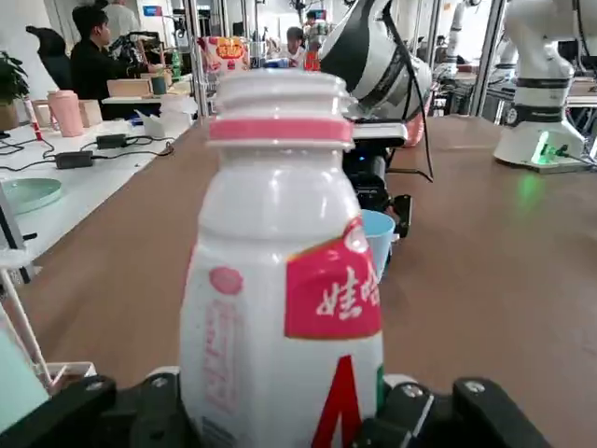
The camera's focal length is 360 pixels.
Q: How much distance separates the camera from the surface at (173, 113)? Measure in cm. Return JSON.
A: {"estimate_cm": 131.2}
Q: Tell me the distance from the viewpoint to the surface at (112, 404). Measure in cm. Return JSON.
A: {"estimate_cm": 10.4}
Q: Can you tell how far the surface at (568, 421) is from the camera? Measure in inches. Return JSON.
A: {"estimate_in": 11.7}
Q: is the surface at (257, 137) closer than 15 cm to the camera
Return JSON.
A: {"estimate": true}
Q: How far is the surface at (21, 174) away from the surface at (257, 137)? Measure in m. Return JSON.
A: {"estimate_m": 1.087}
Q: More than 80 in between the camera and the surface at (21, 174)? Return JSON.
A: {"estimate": false}
